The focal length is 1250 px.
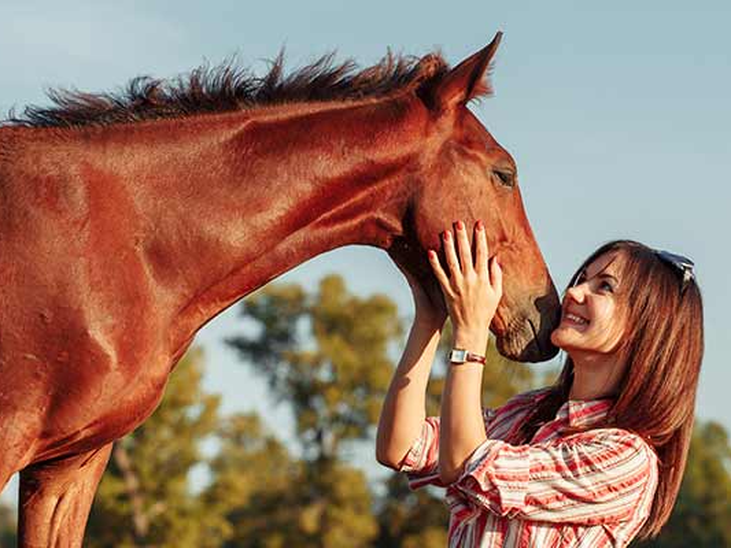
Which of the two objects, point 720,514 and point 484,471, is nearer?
point 484,471

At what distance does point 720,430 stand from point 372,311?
949 inches

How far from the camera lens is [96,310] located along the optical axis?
5.06 meters

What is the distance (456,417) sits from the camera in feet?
16.1

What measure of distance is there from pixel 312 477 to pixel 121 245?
1682 inches

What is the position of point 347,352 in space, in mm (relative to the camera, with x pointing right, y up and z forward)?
(-711, -3144, 49842)

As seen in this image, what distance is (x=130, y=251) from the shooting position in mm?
5287

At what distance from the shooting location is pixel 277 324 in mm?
55085

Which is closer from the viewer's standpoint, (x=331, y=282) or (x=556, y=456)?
(x=556, y=456)

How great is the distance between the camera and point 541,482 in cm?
474

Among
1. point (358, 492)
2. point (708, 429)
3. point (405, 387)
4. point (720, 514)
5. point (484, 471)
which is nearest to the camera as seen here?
point (484, 471)

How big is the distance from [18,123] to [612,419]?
292 centimetres

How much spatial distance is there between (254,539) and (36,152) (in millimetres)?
44233

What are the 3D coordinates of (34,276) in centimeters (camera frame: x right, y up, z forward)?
(-133, -1, 501)

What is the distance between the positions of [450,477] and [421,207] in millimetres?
1410

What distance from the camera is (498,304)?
5.74 metres

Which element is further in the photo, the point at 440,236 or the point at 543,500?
the point at 440,236

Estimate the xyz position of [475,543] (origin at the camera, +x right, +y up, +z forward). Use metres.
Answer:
(0.44, -1.07, 4.98)

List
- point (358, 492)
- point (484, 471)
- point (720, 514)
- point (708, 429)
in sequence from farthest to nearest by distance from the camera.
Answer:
point (708, 429)
point (720, 514)
point (358, 492)
point (484, 471)

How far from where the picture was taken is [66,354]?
499cm

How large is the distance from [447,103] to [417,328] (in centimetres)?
108

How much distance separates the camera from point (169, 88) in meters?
5.81

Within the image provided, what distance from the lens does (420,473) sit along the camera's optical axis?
5.73 meters
